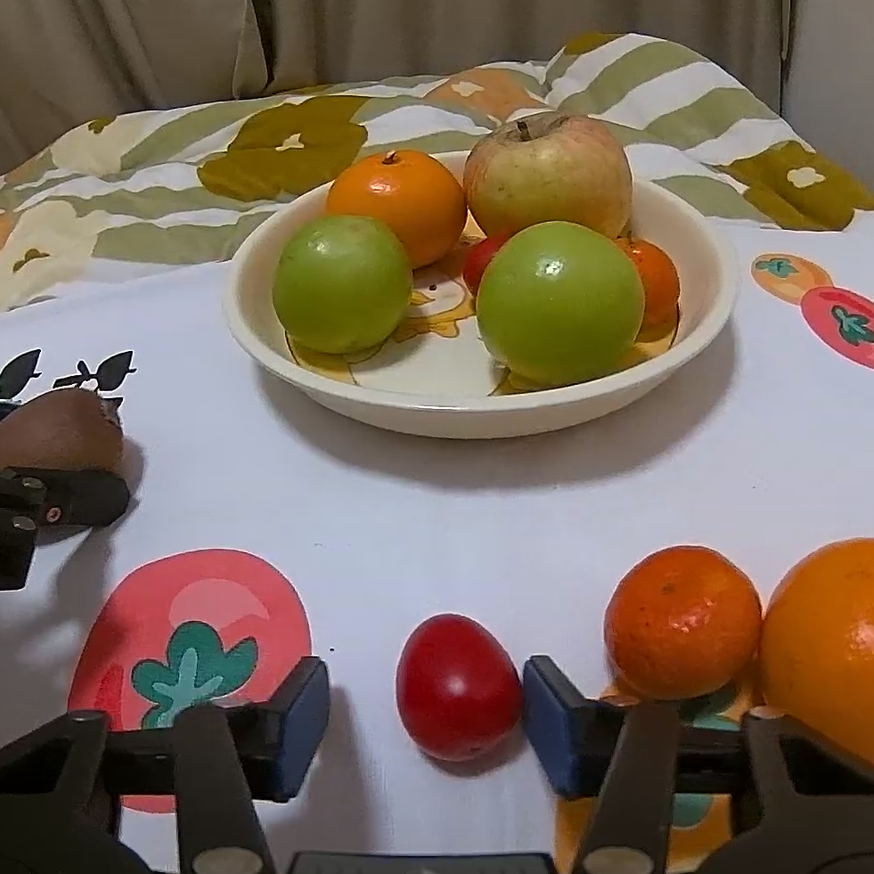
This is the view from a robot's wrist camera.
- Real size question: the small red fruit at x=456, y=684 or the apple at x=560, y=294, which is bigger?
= apple
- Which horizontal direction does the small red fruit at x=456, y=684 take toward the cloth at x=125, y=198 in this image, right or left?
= left
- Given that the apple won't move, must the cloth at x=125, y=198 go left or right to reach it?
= right
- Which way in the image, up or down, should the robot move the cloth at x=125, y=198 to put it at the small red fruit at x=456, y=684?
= down
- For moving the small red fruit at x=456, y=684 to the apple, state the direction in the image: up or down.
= up
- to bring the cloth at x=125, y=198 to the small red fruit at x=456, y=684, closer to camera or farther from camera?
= closer
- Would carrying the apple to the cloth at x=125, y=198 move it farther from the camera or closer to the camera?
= farther
